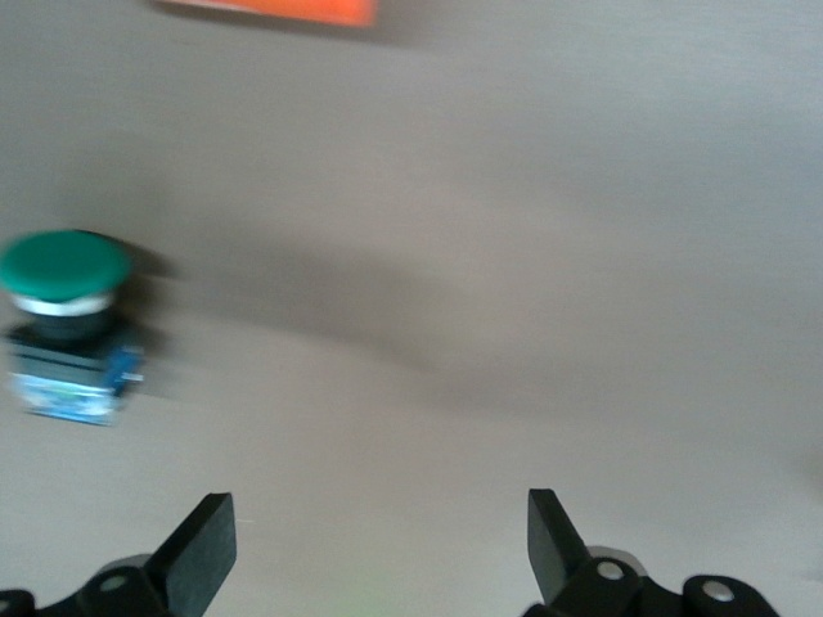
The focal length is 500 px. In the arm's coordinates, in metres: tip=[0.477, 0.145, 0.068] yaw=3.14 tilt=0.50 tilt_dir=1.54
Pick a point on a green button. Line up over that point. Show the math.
Green button: pixel (53, 266)
Where the gripper would land: (394, 356)
Offset right in the picture ~ -0.122 m
Offset up in the picture ~ 0.060 m
Picture right, in the arm's axes = (cos(yaw), sin(yaw)) = (cos(3.14), sin(3.14)) = (-1.000, 0.002)
Picture up, in the arm's axes = (-sin(yaw), cos(yaw)) = (-0.002, -1.000)
Move = offset right * picture right + offset up * picture up = -0.122 * (-1.000, 0.002) + 0.060 * (-0.002, -1.000) = (0.122, -0.060) m
Target = tip + move = (0.477, 0.145) + (0.122, -0.060) = (0.599, 0.085) m
Distance to move = sqrt(0.122**2 + (-0.060)**2) = 0.136 m
Lined up to begin with (within 0.02 m)? 0.136 >= 0.02, so no
